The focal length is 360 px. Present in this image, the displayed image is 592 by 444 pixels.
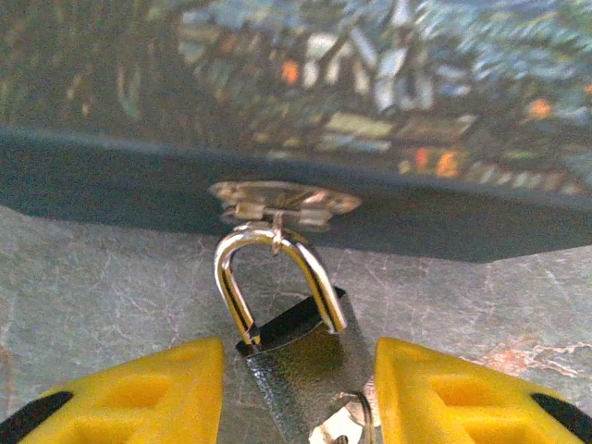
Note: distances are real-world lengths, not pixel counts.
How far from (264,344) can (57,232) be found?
0.247ft

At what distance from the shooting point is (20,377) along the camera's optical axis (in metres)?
0.101

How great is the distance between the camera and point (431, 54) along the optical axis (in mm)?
51

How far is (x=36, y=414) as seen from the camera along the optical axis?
59mm

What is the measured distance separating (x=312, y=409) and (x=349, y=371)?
0.013 m

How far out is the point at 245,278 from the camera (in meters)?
0.114

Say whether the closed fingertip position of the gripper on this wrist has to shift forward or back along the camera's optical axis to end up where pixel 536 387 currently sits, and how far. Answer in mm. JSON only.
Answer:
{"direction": "back", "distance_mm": 27}

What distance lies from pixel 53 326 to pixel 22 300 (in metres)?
0.012

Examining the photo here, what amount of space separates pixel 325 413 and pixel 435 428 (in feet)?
0.128

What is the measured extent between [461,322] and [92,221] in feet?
0.398

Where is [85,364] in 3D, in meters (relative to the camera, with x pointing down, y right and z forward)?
(0.042, -0.062, 0.104)

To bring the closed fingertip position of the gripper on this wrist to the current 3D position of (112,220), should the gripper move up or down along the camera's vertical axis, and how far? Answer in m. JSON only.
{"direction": "up", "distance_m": 0.035}

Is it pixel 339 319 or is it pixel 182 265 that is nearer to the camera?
pixel 339 319

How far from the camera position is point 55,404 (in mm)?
61

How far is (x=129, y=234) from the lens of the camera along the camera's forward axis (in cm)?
11.3

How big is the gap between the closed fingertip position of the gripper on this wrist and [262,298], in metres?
0.026

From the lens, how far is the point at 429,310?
119mm

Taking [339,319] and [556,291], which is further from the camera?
[556,291]

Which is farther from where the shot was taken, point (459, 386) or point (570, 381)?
point (570, 381)

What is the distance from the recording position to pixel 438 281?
12.2 cm

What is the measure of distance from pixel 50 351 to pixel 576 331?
0.555 feet

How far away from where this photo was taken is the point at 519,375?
118 millimetres

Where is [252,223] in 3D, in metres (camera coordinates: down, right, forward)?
(0.001, -0.009, 0.072)

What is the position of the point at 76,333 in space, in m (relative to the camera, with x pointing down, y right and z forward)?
(0.034, -0.065, 0.105)

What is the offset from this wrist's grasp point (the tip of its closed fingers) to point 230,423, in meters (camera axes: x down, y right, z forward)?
(0.025, -0.021, 0.012)
